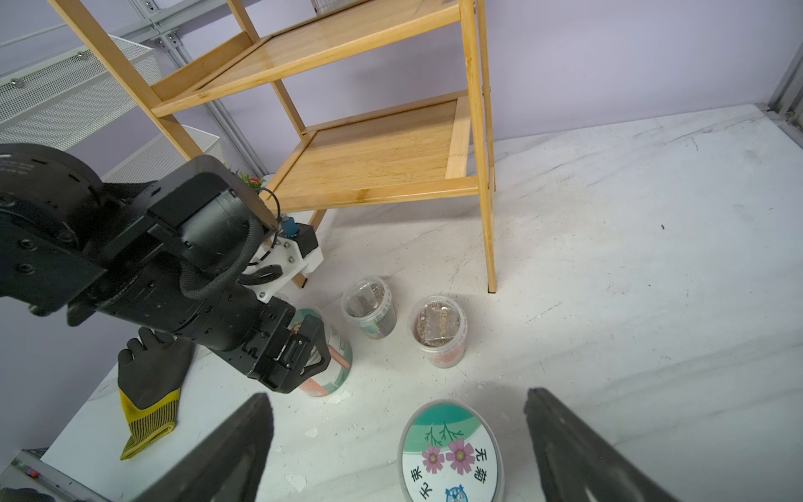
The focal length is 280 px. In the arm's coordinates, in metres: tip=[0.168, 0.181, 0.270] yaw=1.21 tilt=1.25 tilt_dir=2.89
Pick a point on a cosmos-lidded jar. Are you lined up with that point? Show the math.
Cosmos-lidded jar: at (452, 452)
Going straight down, the gripper lands at: (472, 480)
Offset right in the image ~ -0.013 m
Offset up in the image ~ 0.018 m
Image right, in the arm's axes = (cos(yaw), sin(yaw)) = (cos(1.21), sin(1.21)) = (0.353, 0.936)
Image up, in the arm's axes = (-sin(yaw), cos(yaw)) = (-0.936, 0.353)
Move = offset right * image right + offset up * image up = -0.013 * (0.353, 0.936) + 0.018 * (-0.936, 0.353) = (-0.021, -0.006) m
New position = tip + move = (0.168, 0.181) + (-0.021, -0.006) = (0.147, 0.175) m
Distance to move = sqrt((-0.021)**2 + (-0.006)**2) = 0.022 m
Lined up (within 0.02 m)? 0.022 >= 0.02, so no
